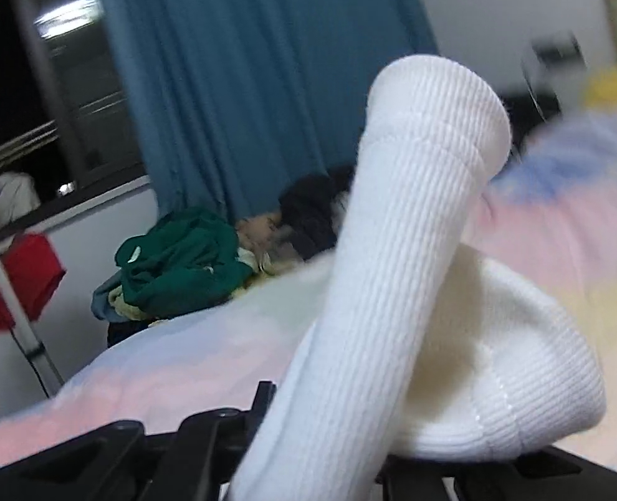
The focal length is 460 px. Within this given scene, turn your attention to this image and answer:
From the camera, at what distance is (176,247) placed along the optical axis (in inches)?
56.14

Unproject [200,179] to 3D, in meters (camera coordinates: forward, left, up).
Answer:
(1.763, 0.420, 0.280)

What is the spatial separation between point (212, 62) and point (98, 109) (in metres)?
0.54

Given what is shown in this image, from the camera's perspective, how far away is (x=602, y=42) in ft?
4.17

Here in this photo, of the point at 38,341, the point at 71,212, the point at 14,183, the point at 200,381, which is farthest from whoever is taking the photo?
the point at 14,183

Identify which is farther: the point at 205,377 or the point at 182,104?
the point at 182,104

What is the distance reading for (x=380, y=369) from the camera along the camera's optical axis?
6.3 cm

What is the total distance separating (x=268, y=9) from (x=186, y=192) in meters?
0.83

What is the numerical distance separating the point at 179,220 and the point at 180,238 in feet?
0.35

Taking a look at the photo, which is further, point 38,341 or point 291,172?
point 291,172

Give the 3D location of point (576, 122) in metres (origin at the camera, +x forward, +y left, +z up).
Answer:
(0.851, -0.575, 0.287)

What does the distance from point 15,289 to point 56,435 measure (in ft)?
3.27

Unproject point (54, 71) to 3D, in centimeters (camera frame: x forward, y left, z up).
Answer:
(166.4, 107.4, 79.2)

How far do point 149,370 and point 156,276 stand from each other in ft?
2.99

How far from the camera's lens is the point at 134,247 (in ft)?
4.89

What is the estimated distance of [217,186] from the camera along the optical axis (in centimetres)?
179.8

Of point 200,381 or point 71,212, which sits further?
point 71,212

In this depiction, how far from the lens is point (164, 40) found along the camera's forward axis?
1599 mm

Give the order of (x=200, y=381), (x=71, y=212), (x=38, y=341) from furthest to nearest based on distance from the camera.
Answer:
(x=71, y=212), (x=38, y=341), (x=200, y=381)

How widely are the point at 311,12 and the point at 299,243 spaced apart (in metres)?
1.07

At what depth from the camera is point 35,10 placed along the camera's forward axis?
1.56 meters

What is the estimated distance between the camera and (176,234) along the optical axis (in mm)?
1511

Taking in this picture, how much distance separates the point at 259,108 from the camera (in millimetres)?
1810
